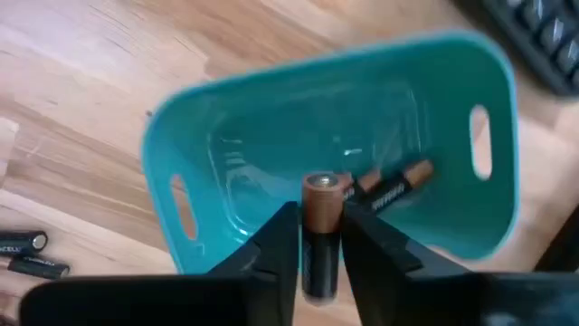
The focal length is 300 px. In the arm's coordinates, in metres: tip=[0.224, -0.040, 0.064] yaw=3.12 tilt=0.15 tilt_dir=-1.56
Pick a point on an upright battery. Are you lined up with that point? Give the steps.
Upright battery: pixel (318, 237)
Where the gripper would land: (325, 214)
Error right in the image ≈ -0.003 m
Error up in the image ≈ -0.002 m
Image right, in the arm's axes = (cos(yaw), sin(yaw)) = (cos(3.12), sin(3.12)) = (-1.000, 0.022)
Image up, in the arm's axes = (-sin(yaw), cos(yaw)) = (-0.022, -1.000)
Move = error right · image right + error up · image up = -0.003 · (-1.000, 0.022) + (-0.002) · (-0.022, -1.000) = (0.003, 0.002) m
Goal = tip + move = (0.224, -0.040) + (0.003, 0.002) = (0.227, -0.038) m
Length of the move = √(0.003² + 0.002²) = 0.004 m
Lined up (within 0.02 m)? 0.004 < 0.02, so yes
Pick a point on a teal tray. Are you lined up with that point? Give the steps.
Teal tray: pixel (234, 118)
Where the gripper would land: (325, 214)
Error right in the image ≈ -0.047 m
Error up in the image ≈ 0.031 m
Image right, in the arm's axes = (cos(yaw), sin(yaw)) = (cos(3.12), sin(3.12)) = (-1.000, 0.022)
Image up, in the arm's axes = (-sin(yaw), cos(yaw)) = (-0.022, -1.000)
Move = error right · image right + error up · image up = -0.047 · (-1.000, 0.022) + 0.031 · (-0.022, -1.000) = (0.046, -0.032) m
Goal = tip + move = (0.224, -0.040) + (0.046, -0.032) = (0.270, -0.072) m
Length of the move = √(0.046² + (-0.032)²) = 0.056 m
Lined up (within 0.02 m)? 0.056 ≥ 0.02, so no
